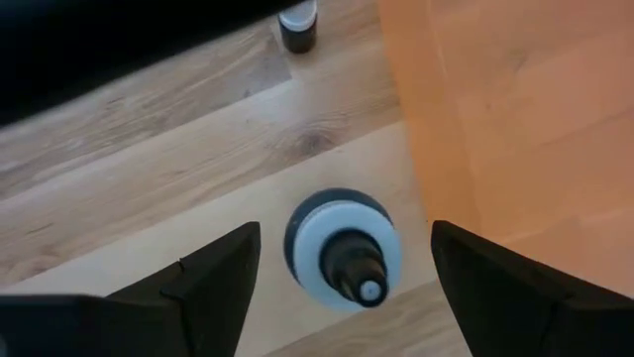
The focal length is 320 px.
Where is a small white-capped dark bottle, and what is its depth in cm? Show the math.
Position in the image: (298, 34)
Edge pixels: (279, 26), (316, 26)
Size in pixels = 316 - 279 = 37 px
Real size ≈ 1.7 cm
Depth = focal length · real size / size in pixels = 320 · 1.7 / 37 = 14.7 cm
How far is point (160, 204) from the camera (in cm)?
17.4
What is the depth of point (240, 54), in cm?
17.3
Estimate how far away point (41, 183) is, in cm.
17.2
